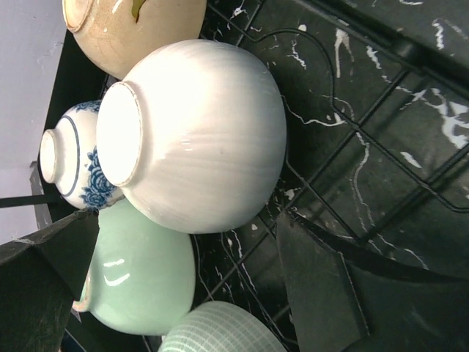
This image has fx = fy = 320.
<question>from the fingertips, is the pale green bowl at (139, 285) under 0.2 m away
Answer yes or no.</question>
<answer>Yes.</answer>
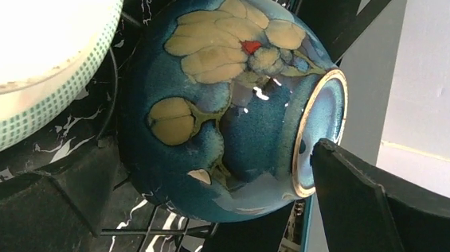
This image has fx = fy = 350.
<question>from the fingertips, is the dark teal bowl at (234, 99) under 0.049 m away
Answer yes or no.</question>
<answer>Yes.</answer>
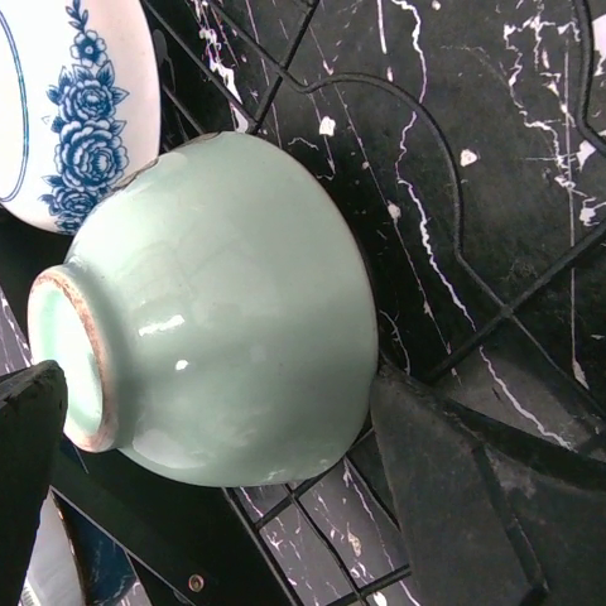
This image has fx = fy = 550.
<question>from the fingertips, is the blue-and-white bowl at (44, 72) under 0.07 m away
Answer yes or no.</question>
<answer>No.</answer>
